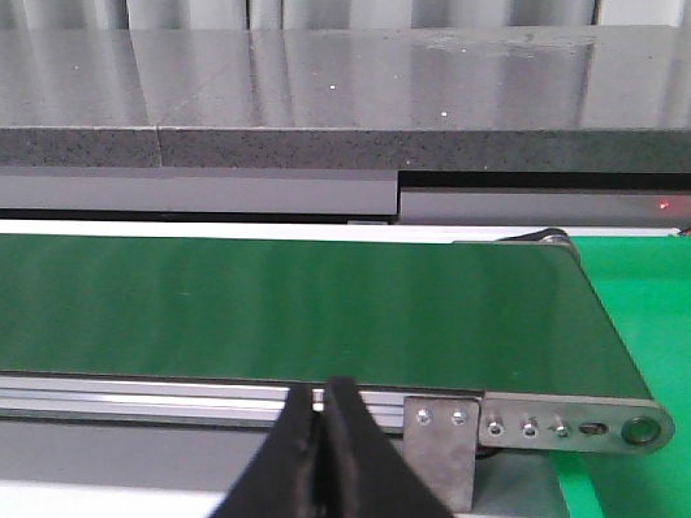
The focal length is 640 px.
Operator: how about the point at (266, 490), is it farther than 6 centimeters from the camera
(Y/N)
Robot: Y
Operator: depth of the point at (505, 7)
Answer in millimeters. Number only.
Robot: 1143
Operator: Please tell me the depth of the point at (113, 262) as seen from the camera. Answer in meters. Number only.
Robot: 0.40
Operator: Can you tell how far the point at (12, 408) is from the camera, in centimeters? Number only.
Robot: 31
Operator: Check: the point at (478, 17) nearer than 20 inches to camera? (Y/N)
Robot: N
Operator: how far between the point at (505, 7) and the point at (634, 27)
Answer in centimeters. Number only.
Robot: 21
